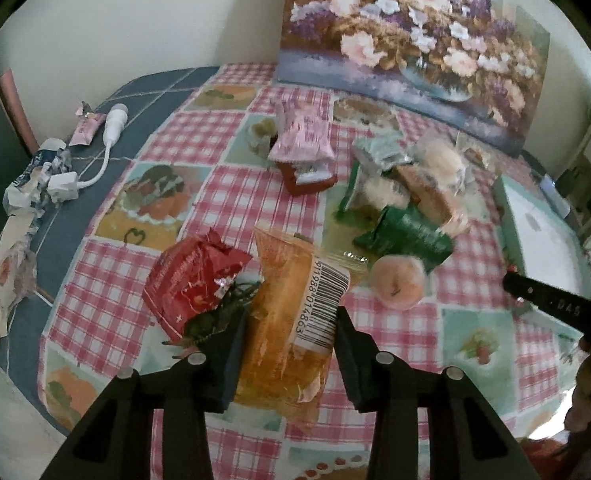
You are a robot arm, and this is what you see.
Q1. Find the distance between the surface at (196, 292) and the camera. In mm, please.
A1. 158 mm

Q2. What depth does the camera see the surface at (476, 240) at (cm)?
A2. 23.9 cm

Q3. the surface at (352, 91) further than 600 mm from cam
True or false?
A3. false

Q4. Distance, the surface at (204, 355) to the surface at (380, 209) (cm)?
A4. 19.8 cm

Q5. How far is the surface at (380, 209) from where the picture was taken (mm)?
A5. 221 mm

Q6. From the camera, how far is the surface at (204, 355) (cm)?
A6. 7.4 cm

